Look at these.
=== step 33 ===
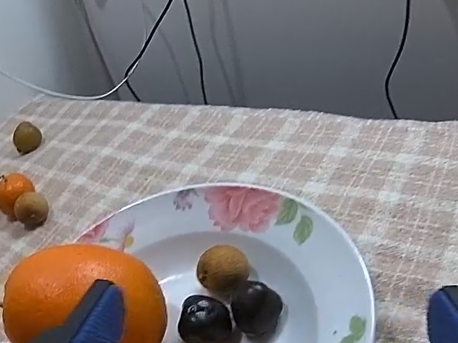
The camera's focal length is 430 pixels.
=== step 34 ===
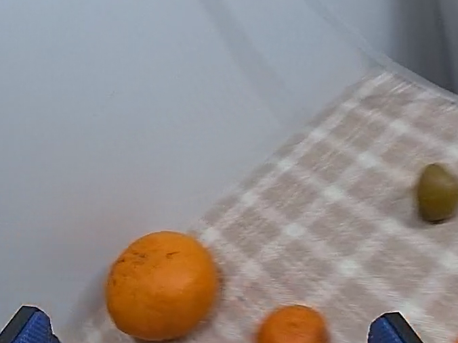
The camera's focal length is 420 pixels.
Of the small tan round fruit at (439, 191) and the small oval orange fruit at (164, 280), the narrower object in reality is the small tan round fruit.
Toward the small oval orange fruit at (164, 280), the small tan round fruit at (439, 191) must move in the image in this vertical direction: down.
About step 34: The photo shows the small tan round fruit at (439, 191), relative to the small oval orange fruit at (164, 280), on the right.
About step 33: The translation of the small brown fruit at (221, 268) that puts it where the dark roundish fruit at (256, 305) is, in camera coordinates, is 17 mm right, 13 mm down and 18 mm back.
